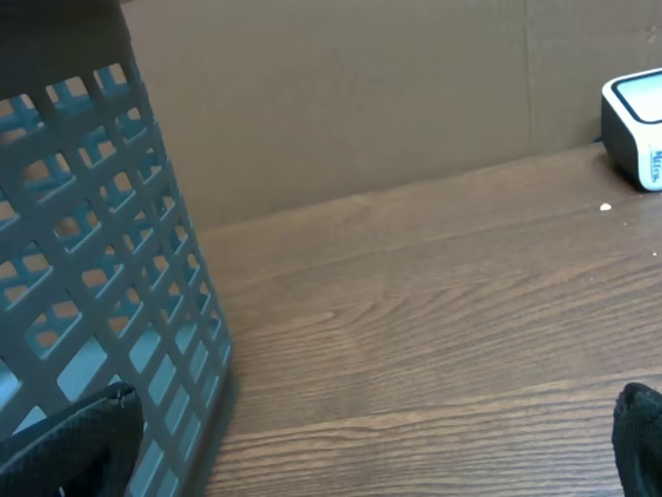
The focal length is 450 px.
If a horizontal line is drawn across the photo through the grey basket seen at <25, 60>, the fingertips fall below it.
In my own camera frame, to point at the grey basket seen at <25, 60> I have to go up.
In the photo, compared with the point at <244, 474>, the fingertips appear higher.
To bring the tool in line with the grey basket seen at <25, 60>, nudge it left.
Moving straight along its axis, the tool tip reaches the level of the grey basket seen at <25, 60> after 4.4 in.
